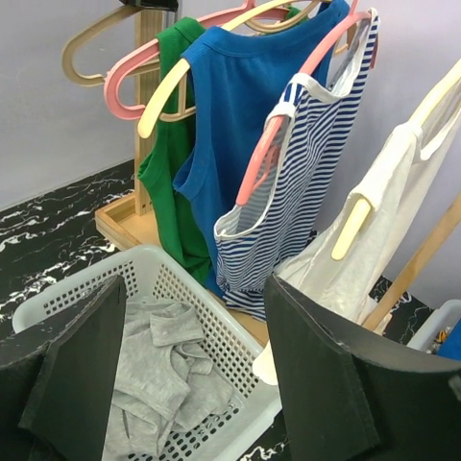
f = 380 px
### If I'm looking through this camera, how far away is the striped cloth @ [259, 221]? Answer in centimetres.
Approx. 42.0 cm.

### Is the striped cloth @ [259, 221] rightward of where the gripper currently is?
Yes.

### the grey cloth @ [169, 388] less than 100 cm from the end effector fingertips
Yes.

### Must the end effector translate rightward to align with the plain blue garment @ [242, 72]?
Yes.

